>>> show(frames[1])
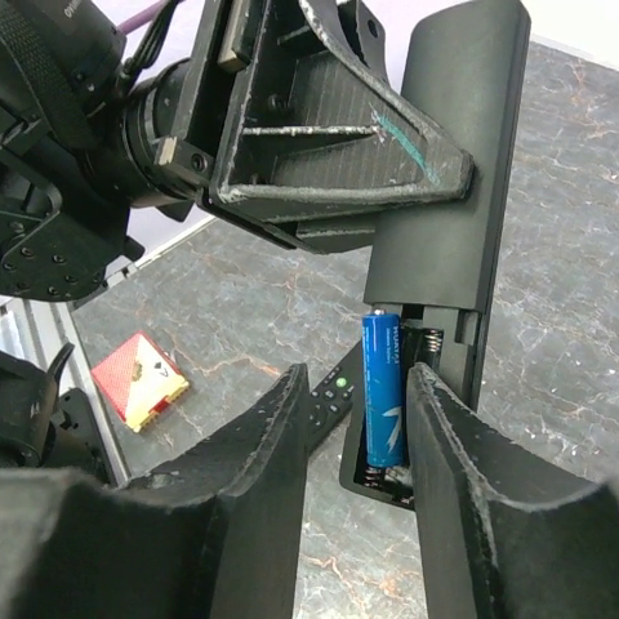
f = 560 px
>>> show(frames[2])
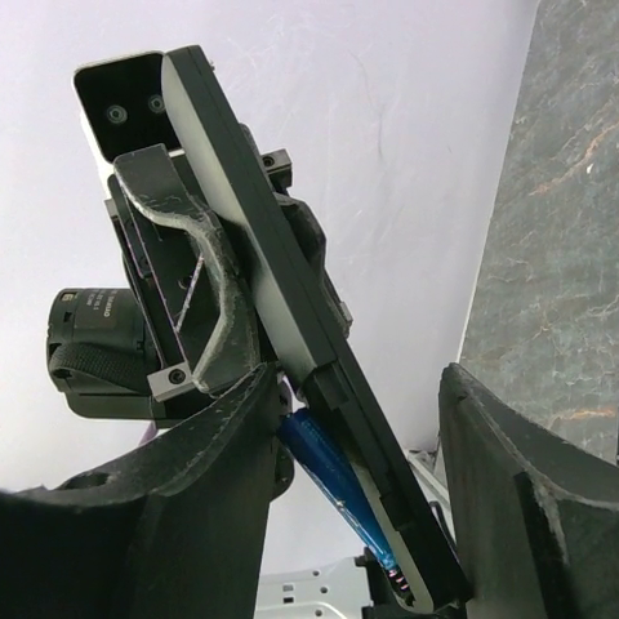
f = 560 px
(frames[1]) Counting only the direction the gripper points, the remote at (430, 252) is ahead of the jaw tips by 0.030 m.
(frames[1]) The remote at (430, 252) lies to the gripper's right.
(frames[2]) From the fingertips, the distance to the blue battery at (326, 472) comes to 0.028 m.
